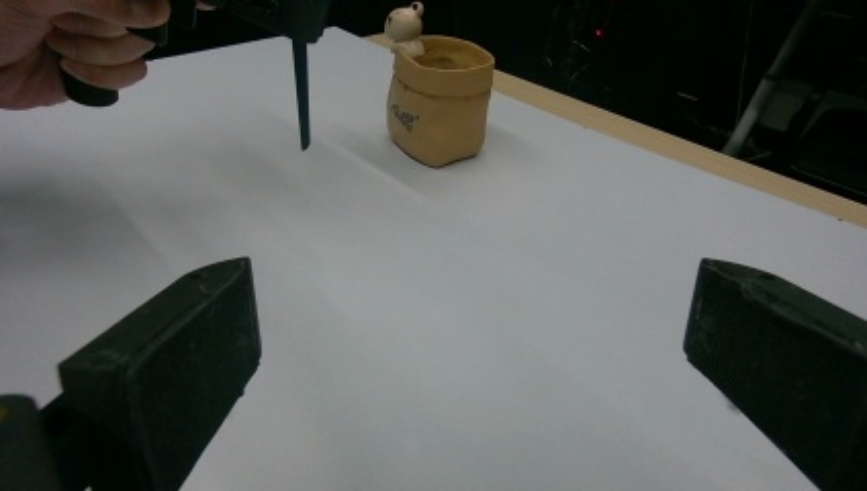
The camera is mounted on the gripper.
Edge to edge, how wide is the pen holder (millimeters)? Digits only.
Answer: 74
